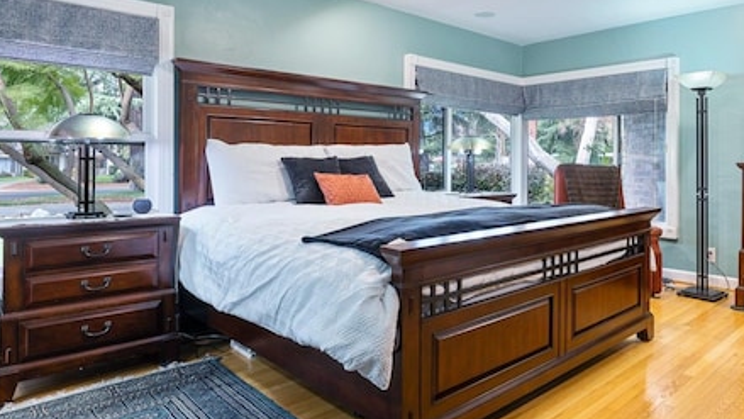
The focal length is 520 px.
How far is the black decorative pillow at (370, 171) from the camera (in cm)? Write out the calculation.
Edge pixels: (337, 160), (394, 194)
Real size ≈ 47.0 cm
Size in pixels = √((394 − 337)² + (194 − 160)²) = 66 px
Depth = focal length × real size ÷ size in pixels = 520 × 47.0 ÷ 66 = 370.3 cm
